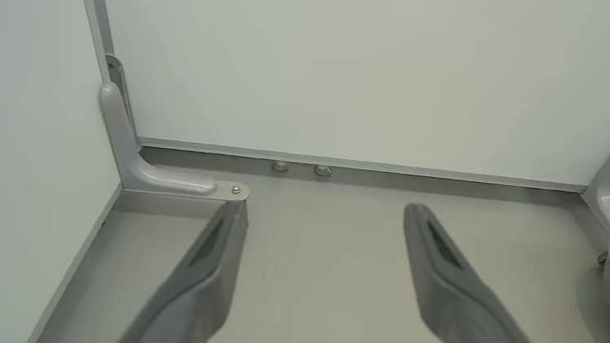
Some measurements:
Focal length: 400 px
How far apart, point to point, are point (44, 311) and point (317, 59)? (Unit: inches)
It comes to 20.6 inches.

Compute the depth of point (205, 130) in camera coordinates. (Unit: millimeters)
The depth is 749 millimeters.

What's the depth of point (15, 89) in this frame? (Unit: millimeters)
It's roughly 388 millimeters from the lens.

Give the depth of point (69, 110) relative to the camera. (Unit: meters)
It's about 0.490 meters away.

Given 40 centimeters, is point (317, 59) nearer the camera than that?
no

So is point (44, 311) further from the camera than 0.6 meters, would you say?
no

